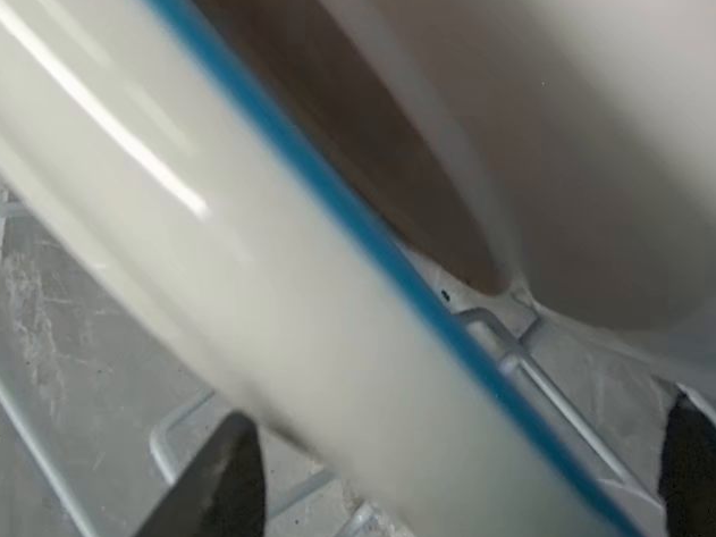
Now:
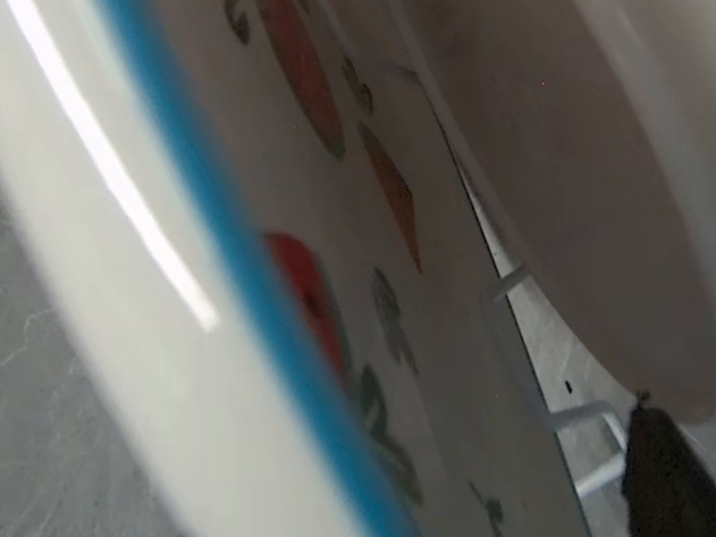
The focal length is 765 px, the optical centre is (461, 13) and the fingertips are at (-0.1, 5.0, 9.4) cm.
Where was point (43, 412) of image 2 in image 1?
out of view
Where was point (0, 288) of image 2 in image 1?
out of view
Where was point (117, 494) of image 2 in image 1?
[31, 529]
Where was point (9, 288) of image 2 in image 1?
out of view
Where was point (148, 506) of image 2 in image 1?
[64, 530]
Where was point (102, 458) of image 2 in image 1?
[9, 499]
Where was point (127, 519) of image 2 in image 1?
out of view
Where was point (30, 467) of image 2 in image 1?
out of view
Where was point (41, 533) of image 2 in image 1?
out of view
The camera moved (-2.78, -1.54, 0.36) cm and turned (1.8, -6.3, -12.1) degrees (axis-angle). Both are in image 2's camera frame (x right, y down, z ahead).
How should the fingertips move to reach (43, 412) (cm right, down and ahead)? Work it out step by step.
In image 1: out of view, so can't triangulate
Estimated depth ~ 26.9 cm
Right of the camera ~ -14.7 cm
Down from the camera ~ 13.2 cm
From the fingertips = (right, down, depth) - fingertips = (-14.7, 13.2, 26.9) - (-0.1, 5.0, 9.4) = (-14.6, 8.2, 17.5) cm
Between the fingers? no
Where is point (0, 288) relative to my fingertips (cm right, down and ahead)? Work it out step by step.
In image 1: out of view, so can't triangulate
Estimated depth ~ 28.5 cm
Right of the camera ~ -17.2 cm
Down from the camera ~ 9.6 cm
From the fingertips = (right, down, depth) - fingertips = (-17.2, 9.6, 28.5) - (-0.1, 5.0, 9.4) = (-17.1, 4.6, 19.1) cm
Between the fingers? no
